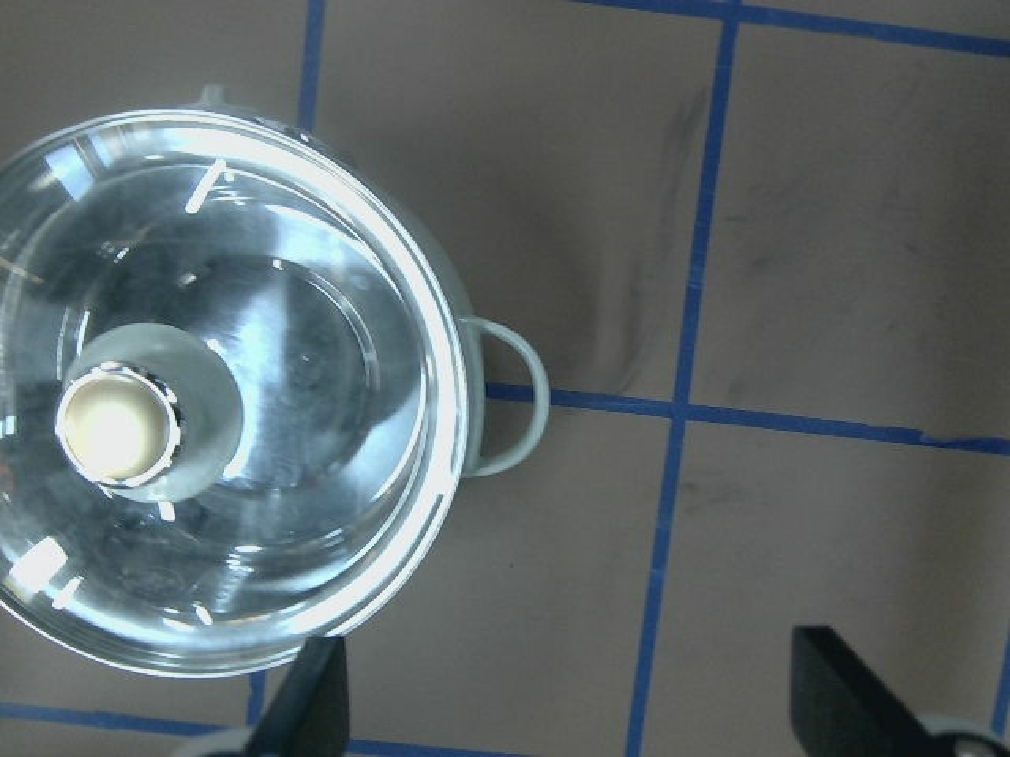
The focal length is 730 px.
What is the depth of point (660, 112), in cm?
43.2
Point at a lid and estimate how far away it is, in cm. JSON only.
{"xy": [295, 324], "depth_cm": 39.3}
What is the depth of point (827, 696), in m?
0.128
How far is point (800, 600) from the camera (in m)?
0.460
